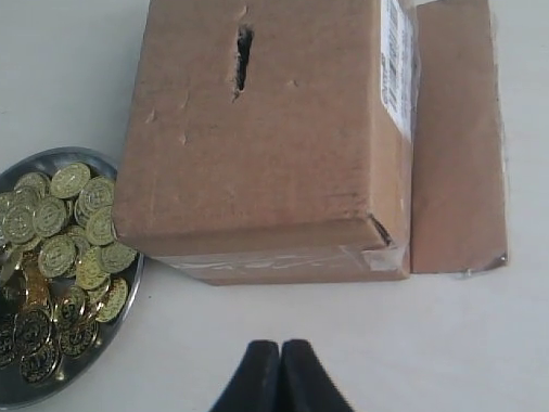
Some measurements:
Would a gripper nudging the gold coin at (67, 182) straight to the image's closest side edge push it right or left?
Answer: Left
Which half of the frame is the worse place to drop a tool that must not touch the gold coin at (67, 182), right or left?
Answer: Left
